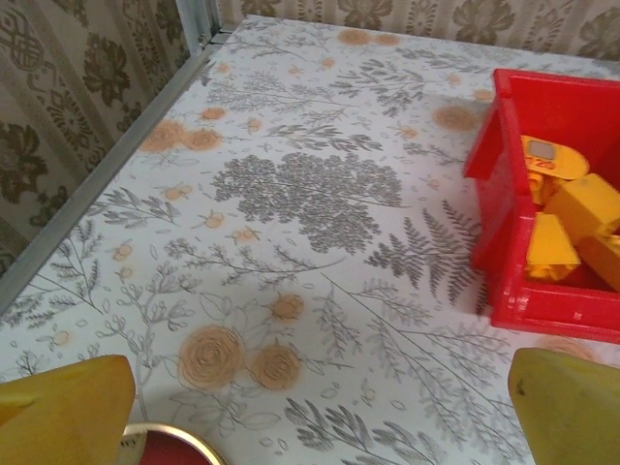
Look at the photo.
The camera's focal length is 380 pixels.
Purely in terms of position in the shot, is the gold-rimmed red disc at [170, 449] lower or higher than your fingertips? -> lower
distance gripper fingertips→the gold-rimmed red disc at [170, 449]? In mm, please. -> 126
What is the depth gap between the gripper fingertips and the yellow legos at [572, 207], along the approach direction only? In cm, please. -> 17.7
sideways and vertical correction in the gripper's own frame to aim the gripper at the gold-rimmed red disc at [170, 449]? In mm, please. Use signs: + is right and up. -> (-69, -96)
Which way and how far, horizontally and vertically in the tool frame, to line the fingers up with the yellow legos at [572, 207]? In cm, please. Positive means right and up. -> (18.1, -2.8)
